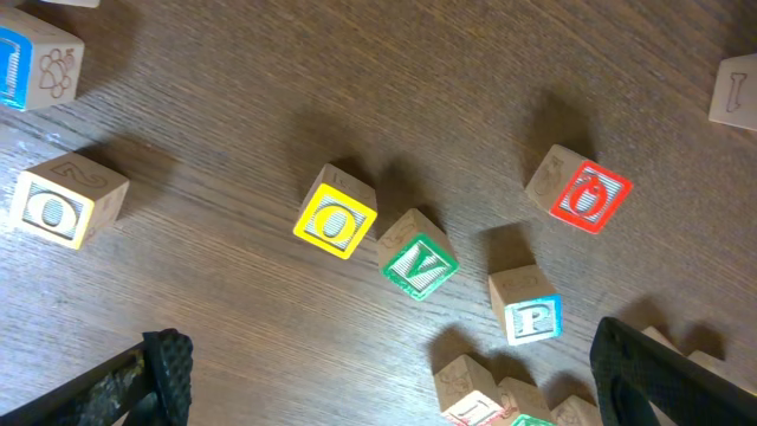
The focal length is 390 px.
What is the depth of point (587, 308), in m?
0.247
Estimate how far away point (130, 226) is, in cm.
21.0
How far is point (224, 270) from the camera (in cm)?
22.4
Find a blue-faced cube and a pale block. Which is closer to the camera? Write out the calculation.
Blue-faced cube: at (526, 303), depth ≈ 20.5 cm
Pale block: at (69, 195), depth ≈ 16.9 cm
Comparison: 16.9 < 20.5
Closer to the camera: pale block
